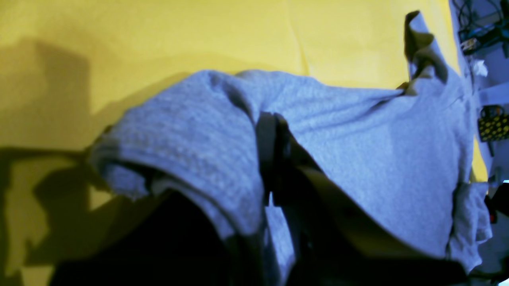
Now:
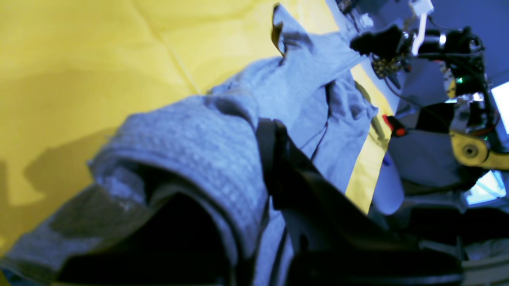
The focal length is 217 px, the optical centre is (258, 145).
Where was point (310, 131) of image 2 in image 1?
[426, 217]
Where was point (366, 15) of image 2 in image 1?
[481, 62]
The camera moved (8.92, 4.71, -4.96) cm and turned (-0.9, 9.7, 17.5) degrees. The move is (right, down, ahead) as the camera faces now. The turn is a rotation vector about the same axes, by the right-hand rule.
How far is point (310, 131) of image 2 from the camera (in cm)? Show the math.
Same point in image 1: (426, 217)
Lens distortion: small
Corrected for the turn = (426, 217) rotated by (0.9, -9.7, -17.5) degrees = (385, 163)
Shift in x = 385 - 310 = 75 px
Pixels from centre = 385 - 258 = 127 px
Depth = (focal length * move right - pixels from centre * move ahead) / shift = (217 * 8.92 - 127 * (-4.96)) / 75 = (1935.64 - (-629.92)) / 75 = 2565.56 / 75 = 34.2 cm
